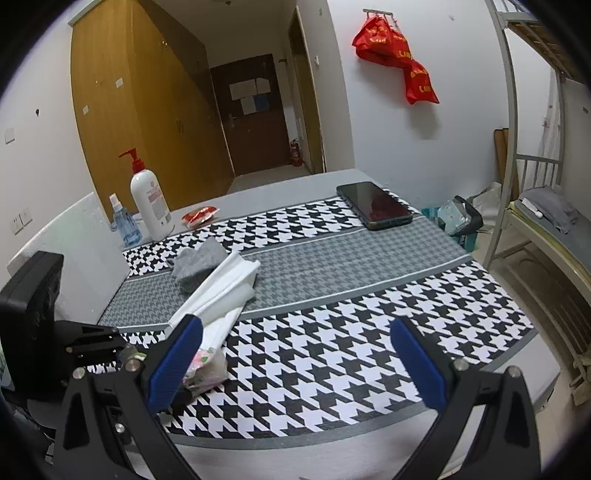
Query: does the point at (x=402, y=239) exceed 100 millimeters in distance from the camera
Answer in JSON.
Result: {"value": true}
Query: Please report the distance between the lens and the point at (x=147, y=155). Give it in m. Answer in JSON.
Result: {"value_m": 1.145}
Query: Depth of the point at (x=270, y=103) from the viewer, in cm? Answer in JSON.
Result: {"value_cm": 310.7}
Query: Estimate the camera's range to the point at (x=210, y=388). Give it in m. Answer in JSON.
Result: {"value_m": 0.153}
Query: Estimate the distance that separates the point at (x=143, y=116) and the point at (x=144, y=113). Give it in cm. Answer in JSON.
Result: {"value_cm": 2.3}
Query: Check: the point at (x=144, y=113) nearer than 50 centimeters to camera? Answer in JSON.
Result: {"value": false}
